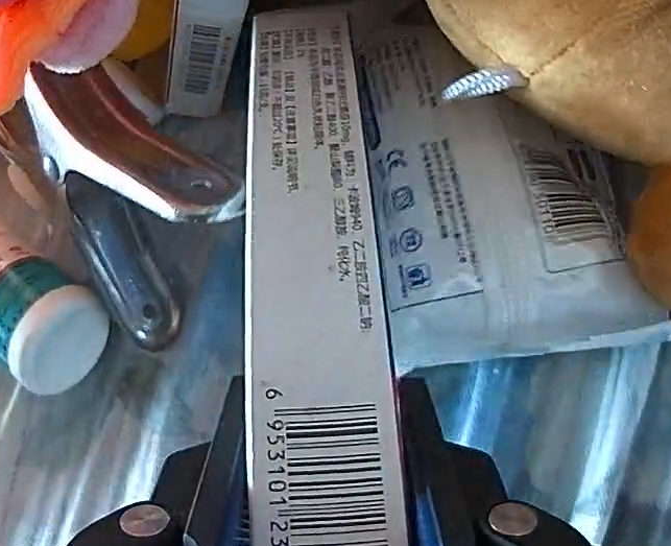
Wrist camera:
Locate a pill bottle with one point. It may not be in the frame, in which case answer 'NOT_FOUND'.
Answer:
(39, 319)
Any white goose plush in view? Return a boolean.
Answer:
False
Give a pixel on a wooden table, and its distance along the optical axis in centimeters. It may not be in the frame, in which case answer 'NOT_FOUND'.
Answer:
NOT_FOUND
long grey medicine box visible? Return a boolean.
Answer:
True
